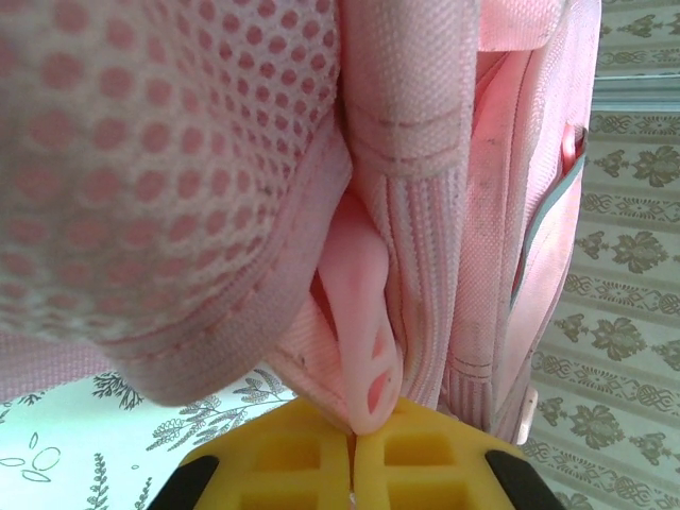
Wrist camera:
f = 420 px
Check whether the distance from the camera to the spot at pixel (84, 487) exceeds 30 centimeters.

no

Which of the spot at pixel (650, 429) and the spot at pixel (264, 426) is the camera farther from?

the spot at pixel (650, 429)

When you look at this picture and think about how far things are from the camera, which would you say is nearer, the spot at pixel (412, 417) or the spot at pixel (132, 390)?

the spot at pixel (412, 417)

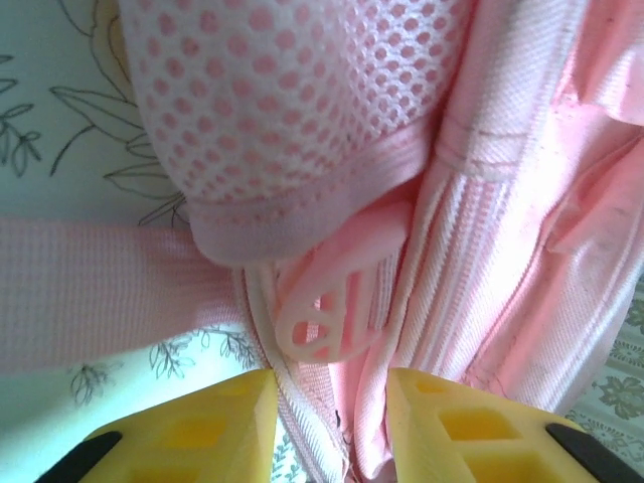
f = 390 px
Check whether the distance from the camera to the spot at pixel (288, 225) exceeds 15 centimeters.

no

